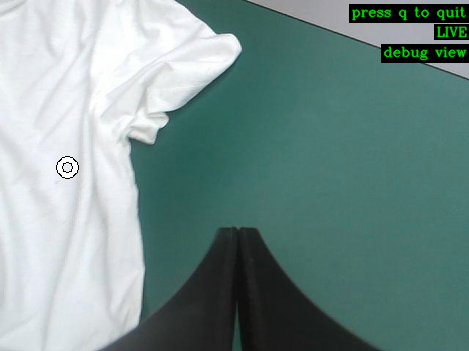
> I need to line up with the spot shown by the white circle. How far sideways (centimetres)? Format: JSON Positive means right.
{"right_cm": -16.7}
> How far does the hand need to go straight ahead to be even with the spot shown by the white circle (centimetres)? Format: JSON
{"estimate_cm": 23.1}
